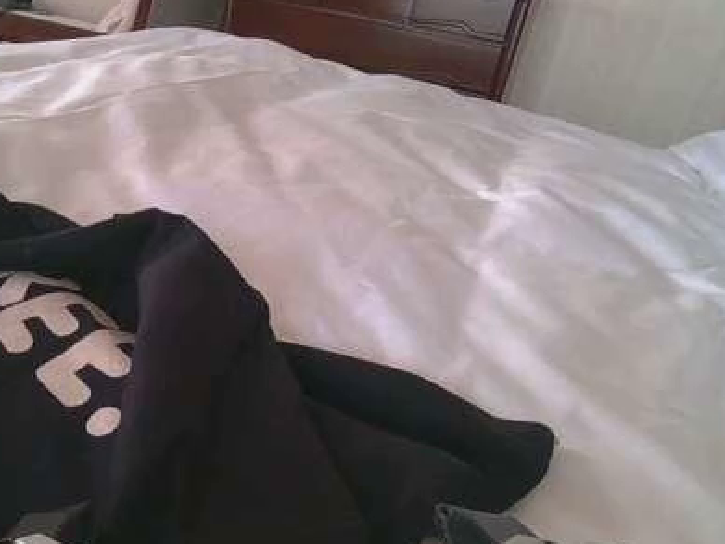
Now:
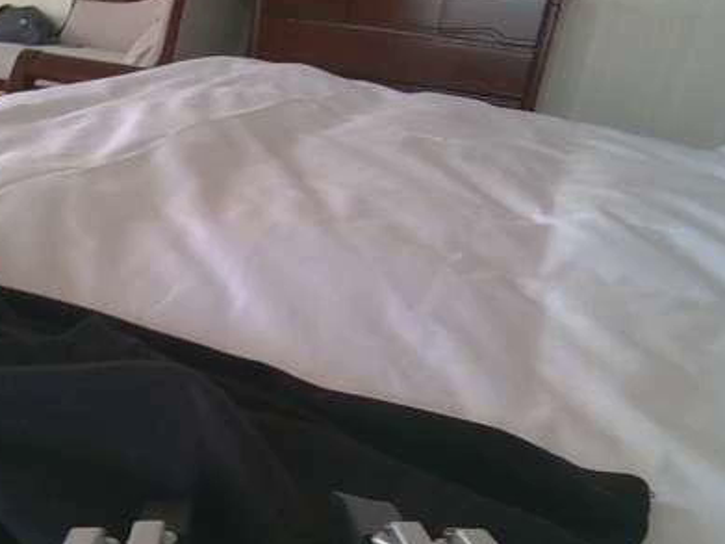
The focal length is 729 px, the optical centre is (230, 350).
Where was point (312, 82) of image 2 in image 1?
[277, 57]
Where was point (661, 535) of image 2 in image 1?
[557, 477]
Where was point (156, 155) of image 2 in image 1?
[110, 110]
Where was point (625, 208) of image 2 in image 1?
[567, 189]
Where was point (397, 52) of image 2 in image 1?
[369, 39]
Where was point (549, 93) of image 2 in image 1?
[516, 88]
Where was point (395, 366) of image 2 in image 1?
[324, 316]
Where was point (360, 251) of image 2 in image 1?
[303, 211]
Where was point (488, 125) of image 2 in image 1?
[447, 108]
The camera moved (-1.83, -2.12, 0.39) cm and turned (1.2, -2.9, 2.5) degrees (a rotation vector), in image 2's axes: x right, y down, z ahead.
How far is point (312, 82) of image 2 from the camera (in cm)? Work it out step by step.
Match in image 1: (277, 57)
Lens distortion: small
Corrected for the turn = (277, 57) rotated by (-1.2, 2.9, -2.5) degrees = (301, 71)
Shift in x = 301 - 312 = -11 px
Pixels from centre = 301 - 230 = 71 px
Depth = (focal length · move right - pixels from centre · move ahead) / shift = (729 · (-1.83) - 71 · 0.39) / (-11) = (-1334.07 - 27.69) / (-11) = -1361.76 / (-11) = 123.8 cm
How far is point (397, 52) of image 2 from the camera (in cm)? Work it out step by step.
Match in image 1: (369, 39)
Lens distortion: small
Corrected for the turn = (369, 39) rotated by (-1.2, 2.9, -2.5) degrees = (393, 47)
Shift in y = 47 - 52 = -5 px, too small to triangulate
Estimated depth ≈ 271.7 cm
